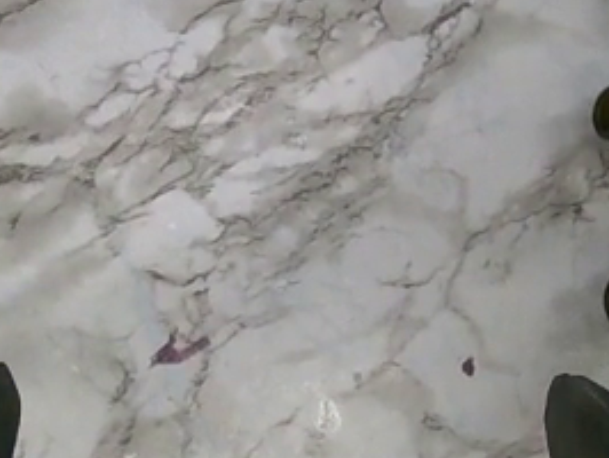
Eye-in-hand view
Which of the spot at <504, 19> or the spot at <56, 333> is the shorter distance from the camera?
spot at <56, 333>

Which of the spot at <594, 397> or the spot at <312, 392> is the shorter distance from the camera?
spot at <594, 397>

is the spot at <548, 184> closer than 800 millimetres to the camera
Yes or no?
Yes

